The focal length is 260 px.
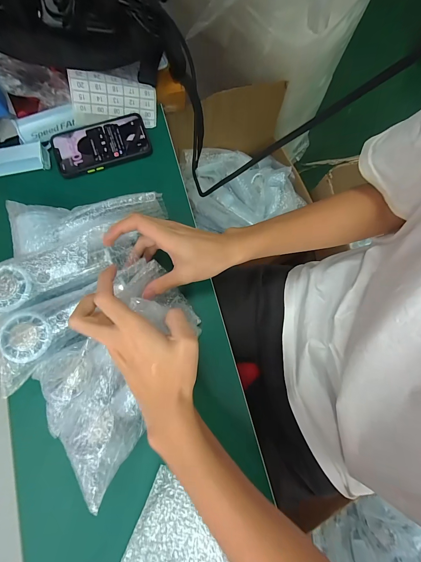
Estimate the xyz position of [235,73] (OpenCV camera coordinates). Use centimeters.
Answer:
(7.9, -68.5, 87.6)

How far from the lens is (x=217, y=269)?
0.322 meters

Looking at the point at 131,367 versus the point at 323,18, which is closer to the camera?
the point at 131,367

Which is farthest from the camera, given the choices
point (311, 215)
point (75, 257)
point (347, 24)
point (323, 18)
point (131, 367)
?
point (347, 24)

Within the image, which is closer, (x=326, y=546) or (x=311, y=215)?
(x=311, y=215)

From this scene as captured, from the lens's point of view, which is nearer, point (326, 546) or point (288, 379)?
point (288, 379)

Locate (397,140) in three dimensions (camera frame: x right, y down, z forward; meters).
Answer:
(0.193, -0.145, 0.282)

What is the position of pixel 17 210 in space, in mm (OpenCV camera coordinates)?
(-252, -90, 324)

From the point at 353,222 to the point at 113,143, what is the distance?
1.227ft

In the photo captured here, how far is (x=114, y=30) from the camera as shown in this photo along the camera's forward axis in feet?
1.244

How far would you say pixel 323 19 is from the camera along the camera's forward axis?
53.1 cm

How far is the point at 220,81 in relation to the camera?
2.955 ft

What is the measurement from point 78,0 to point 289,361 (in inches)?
22.58

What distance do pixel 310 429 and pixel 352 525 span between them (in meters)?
0.473

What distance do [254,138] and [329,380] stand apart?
82.2 cm

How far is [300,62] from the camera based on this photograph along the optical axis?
0.688 m

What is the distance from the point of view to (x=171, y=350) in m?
0.234

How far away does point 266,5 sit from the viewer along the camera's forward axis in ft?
1.903

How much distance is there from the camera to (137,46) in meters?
0.398

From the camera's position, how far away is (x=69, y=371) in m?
0.272

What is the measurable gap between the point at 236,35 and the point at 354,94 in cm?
150.7

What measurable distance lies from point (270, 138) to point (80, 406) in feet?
3.153

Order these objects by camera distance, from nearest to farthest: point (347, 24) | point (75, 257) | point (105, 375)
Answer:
point (105, 375)
point (75, 257)
point (347, 24)
